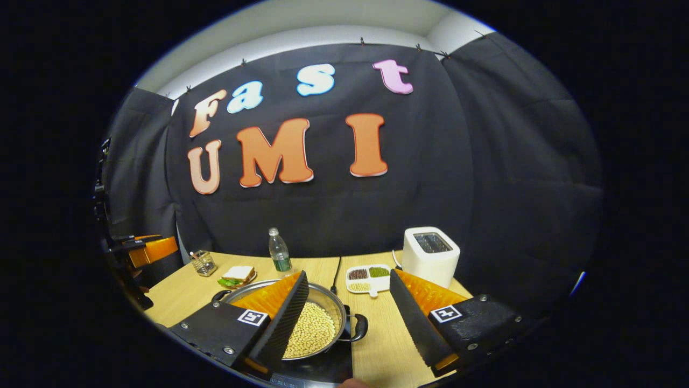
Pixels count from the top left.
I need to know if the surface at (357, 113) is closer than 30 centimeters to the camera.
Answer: no
